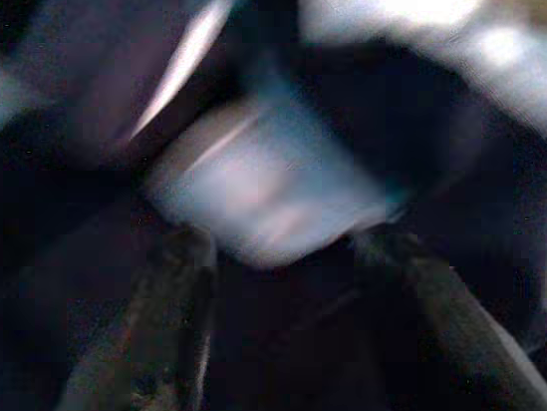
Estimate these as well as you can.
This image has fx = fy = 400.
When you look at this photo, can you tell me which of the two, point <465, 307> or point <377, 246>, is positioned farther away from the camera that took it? Point <377, 246>
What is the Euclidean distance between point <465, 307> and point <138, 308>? 5.1 cm
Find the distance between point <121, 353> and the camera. 5.6 cm
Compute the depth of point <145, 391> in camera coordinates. 5.5 cm
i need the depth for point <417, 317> 6.7 cm
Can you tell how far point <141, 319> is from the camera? 6.0 cm
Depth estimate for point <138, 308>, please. 6.2 cm
